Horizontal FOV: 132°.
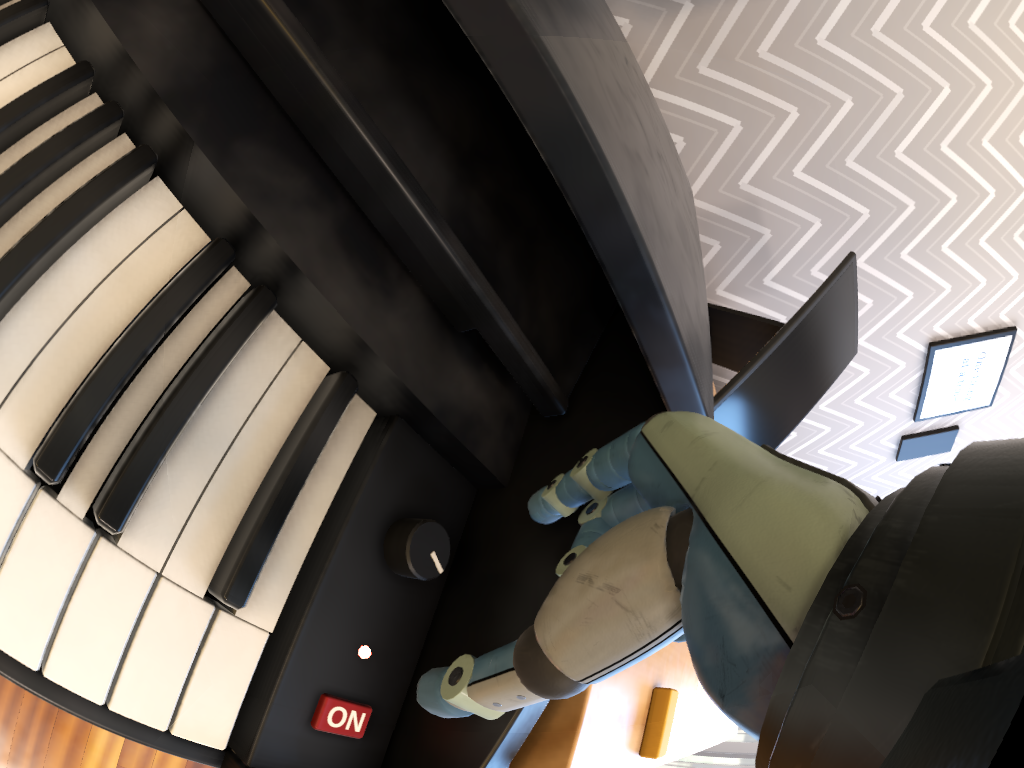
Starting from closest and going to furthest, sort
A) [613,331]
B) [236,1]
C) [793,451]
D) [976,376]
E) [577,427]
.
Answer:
[236,1] < [577,427] < [613,331] < [976,376] < [793,451]

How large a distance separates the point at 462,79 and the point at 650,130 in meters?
0.114

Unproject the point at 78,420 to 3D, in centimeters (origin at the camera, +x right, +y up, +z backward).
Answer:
(-11.7, -1.0, -7.9)

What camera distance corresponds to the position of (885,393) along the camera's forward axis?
51.5 centimetres

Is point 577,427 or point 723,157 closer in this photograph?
point 577,427

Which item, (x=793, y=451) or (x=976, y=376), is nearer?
(x=976, y=376)

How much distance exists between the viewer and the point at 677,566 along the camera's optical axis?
0.219ft

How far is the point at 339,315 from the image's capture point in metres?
0.152

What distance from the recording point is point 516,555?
0.190 metres

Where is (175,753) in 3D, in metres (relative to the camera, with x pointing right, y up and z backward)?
(-0.120, -0.131, -0.085)

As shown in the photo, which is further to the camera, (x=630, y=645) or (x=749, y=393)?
(x=749, y=393)

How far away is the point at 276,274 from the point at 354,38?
9.9cm

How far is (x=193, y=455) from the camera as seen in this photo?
117mm

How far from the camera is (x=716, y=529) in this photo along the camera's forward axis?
61mm

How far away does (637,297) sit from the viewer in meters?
0.149

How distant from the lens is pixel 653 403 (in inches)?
8.22

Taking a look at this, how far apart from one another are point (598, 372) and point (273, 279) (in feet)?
0.563

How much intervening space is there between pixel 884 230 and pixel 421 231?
504 mm

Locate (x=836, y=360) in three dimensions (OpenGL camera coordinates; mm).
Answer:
(292, 21, -326)

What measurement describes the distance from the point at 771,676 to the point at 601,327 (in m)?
0.232

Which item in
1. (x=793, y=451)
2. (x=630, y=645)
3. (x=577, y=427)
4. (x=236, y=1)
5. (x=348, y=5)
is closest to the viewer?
(x=630, y=645)

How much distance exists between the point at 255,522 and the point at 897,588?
156 millimetres

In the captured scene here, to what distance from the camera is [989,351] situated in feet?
1.224
